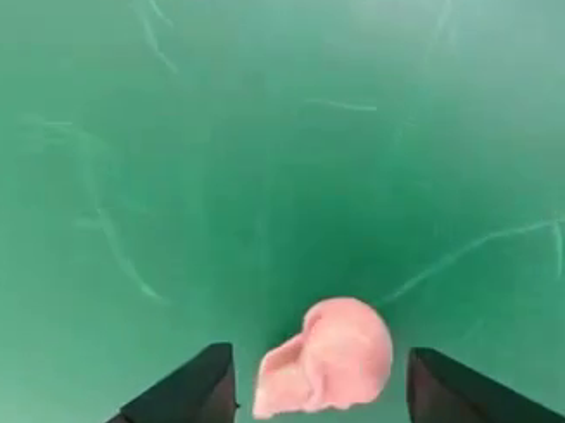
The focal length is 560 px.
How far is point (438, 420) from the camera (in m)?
0.088
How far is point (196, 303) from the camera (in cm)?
13.0
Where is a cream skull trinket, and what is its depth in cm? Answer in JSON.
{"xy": [322, 361], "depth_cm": 11.3}
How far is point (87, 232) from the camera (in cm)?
12.9
